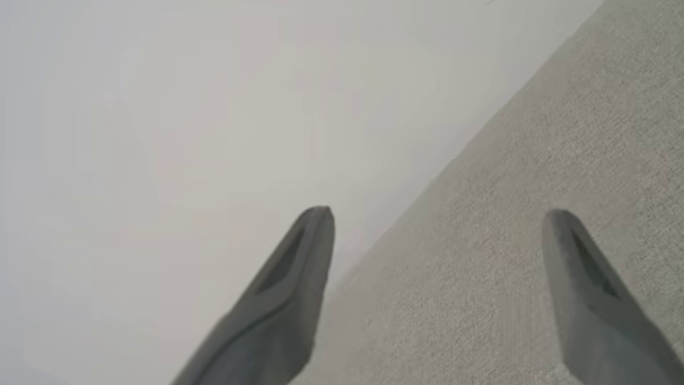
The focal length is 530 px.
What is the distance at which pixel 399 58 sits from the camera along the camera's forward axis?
1.694ft

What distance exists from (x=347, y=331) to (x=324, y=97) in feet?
0.765

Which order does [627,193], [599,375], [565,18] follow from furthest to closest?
1. [565,18]
2. [627,193]
3. [599,375]

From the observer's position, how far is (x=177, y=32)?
51.8cm

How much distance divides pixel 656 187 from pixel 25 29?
1.799 ft

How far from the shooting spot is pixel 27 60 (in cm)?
53.5

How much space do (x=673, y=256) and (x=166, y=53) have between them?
1.568 ft

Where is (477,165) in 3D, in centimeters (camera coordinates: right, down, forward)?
(9.8, -1.9, 37.2)

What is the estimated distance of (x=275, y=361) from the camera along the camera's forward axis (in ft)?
0.260

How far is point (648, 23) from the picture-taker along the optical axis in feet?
0.868

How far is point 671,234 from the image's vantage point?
0.195m

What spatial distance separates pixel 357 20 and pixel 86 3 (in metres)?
0.248

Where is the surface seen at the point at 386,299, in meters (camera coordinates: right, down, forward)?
(0.034, 0.079, 0.404)

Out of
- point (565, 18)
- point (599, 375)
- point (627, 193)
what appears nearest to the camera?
point (599, 375)

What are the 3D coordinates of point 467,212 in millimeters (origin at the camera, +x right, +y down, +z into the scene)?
(85, 14, 353)

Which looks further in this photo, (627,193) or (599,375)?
(627,193)

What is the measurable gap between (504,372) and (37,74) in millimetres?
511

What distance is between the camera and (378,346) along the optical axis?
378 mm

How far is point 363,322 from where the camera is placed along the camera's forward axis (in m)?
0.423

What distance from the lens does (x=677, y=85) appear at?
0.733ft

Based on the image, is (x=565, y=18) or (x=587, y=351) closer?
(x=587, y=351)

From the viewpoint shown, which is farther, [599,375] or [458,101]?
[458,101]

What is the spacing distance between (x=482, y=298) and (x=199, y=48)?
1.227 ft
